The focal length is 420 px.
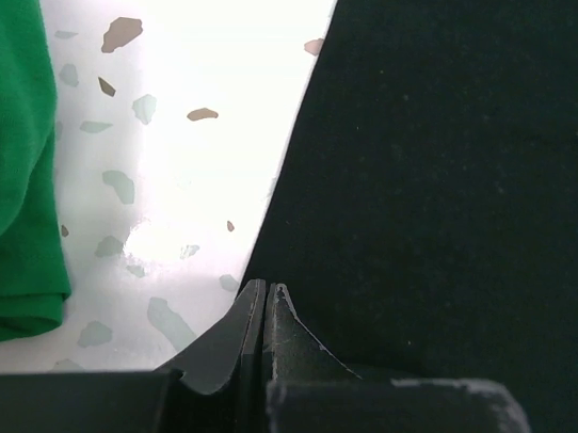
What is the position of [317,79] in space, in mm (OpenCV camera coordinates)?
(14, -67, 203)

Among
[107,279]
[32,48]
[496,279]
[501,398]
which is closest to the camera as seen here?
[501,398]

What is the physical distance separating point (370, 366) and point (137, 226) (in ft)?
0.41

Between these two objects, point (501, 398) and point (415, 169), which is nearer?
point (501, 398)

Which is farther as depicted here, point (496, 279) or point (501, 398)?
point (496, 279)

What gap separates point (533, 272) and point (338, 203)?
0.343 feet

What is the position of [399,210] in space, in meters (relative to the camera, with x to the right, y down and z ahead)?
(0.053, -0.003, 0.200)

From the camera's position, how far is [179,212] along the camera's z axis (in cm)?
18.9

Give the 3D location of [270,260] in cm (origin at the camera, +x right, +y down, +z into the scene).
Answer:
(-0.9, 2.0, 19.0)

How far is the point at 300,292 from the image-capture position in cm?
19.1

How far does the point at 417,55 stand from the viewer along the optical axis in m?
0.21

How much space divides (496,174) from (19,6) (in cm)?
20.5

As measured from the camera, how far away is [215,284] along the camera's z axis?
0.19 meters

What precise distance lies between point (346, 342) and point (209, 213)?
0.09m

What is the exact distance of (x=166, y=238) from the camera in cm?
18.7

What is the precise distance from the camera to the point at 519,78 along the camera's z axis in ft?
0.70

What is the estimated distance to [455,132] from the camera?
20.8 cm

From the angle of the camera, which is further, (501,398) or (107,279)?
(107,279)

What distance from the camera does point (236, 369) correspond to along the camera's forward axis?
2.94 inches

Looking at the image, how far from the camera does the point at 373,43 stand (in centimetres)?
20.8

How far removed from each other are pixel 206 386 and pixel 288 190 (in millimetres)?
137

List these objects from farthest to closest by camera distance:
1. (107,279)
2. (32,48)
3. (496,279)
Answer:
(496,279), (107,279), (32,48)

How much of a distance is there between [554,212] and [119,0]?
237 mm
